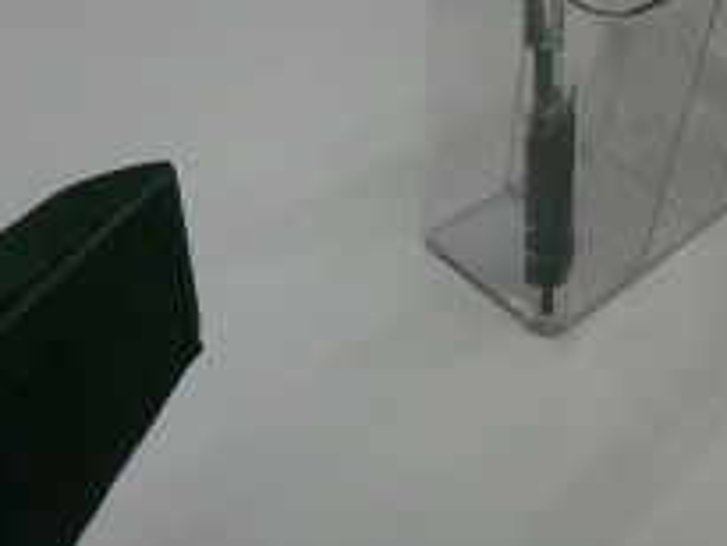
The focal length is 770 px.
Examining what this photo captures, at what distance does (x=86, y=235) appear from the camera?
7.9 cm

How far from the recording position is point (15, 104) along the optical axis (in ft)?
1.039

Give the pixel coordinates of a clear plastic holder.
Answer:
(633, 122)

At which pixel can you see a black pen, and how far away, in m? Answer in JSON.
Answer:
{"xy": [544, 69], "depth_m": 0.170}

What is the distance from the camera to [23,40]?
0.355 meters

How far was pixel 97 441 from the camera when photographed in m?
0.081

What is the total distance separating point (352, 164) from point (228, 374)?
10.0 centimetres

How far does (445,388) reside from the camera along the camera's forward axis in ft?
0.685

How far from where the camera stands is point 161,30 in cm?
36.2

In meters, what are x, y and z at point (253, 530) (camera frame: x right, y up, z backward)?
(-0.024, -0.058, -0.183)

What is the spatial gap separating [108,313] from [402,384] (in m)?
0.137

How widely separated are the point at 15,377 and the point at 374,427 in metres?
0.140

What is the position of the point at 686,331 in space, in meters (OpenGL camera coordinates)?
(0.096, -0.018, -0.219)

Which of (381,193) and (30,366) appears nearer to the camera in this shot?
(30,366)

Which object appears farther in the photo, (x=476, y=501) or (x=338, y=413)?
(x=338, y=413)

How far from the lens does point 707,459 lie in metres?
0.188

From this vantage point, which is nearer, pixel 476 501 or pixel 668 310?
pixel 476 501

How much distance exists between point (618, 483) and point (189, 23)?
285mm

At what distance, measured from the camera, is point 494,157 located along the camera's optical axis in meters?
0.199
